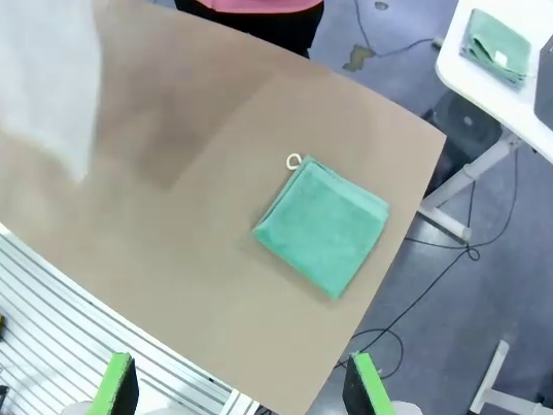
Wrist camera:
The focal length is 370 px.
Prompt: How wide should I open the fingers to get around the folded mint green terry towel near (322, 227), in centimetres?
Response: 17.4 cm

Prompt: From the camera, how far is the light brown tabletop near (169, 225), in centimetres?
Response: 63.0 cm

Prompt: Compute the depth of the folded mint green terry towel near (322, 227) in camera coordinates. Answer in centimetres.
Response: 58.6 cm

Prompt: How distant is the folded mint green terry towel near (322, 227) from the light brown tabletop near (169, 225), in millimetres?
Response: 257 mm

